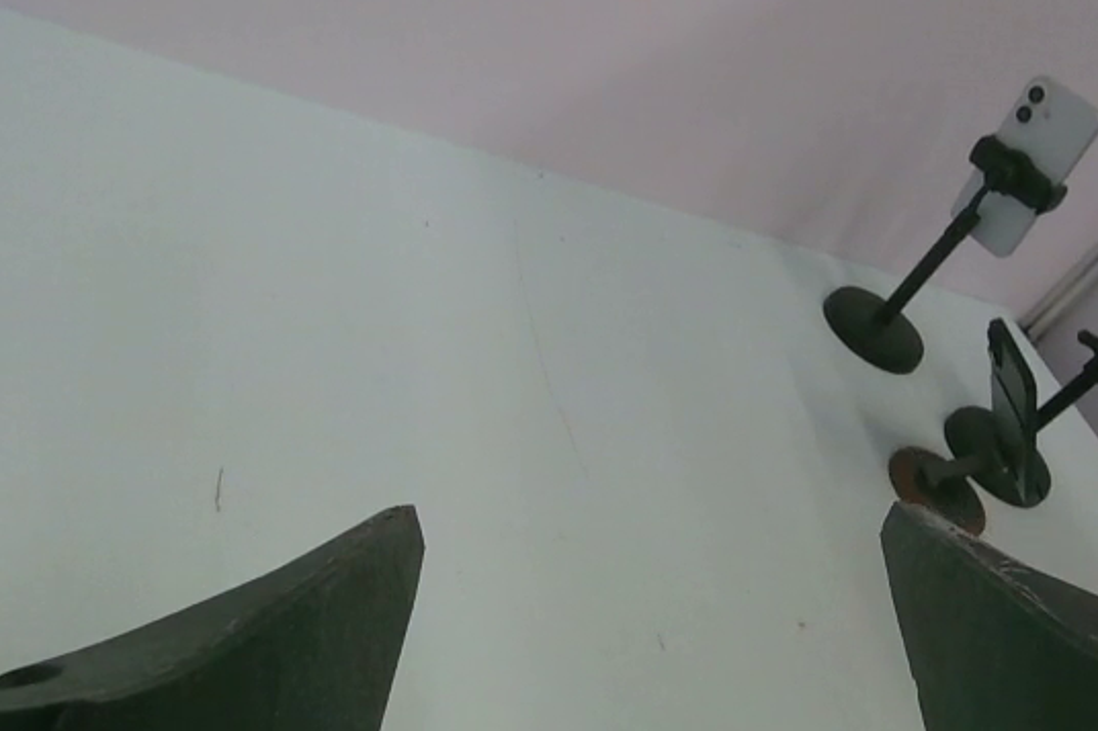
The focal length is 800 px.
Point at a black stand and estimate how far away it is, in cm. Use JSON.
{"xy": [871, 326], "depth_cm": 78.5}
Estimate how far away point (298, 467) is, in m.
0.409
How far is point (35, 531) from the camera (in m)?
0.333
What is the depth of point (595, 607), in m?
0.436
